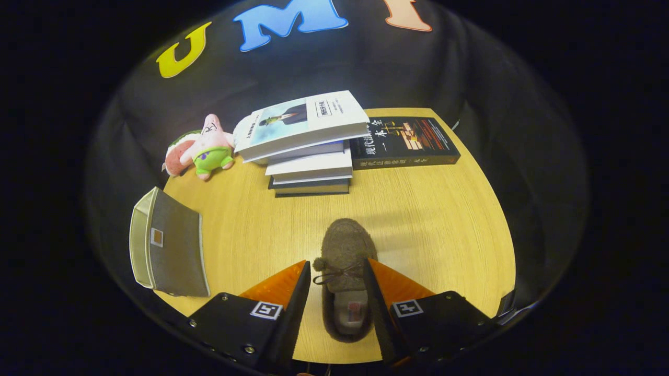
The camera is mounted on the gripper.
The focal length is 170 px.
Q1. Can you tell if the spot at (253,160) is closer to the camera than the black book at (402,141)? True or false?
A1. True.

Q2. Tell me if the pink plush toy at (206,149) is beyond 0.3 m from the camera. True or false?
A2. True.

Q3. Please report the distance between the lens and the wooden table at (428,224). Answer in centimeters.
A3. 28.9 cm.

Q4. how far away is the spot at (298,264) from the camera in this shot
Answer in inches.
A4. 5.3 in.

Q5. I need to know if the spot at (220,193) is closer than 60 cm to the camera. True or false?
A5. True.

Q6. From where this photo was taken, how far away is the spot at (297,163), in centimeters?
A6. 31.3 cm.

